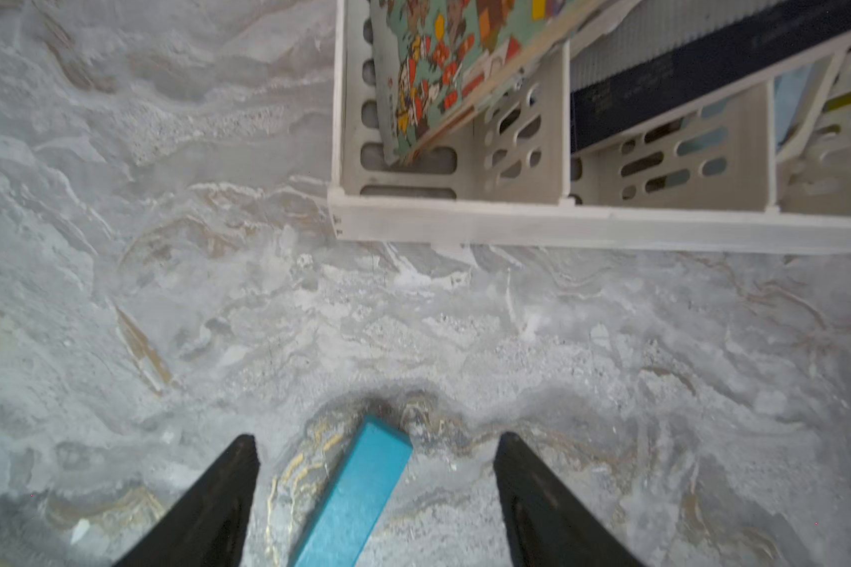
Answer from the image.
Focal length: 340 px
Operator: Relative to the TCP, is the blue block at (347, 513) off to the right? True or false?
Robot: False.
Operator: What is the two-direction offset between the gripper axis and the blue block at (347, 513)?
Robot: 0.018 metres left and 0.106 metres down.
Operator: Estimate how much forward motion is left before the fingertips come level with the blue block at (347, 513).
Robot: Roughly 0.043 metres.
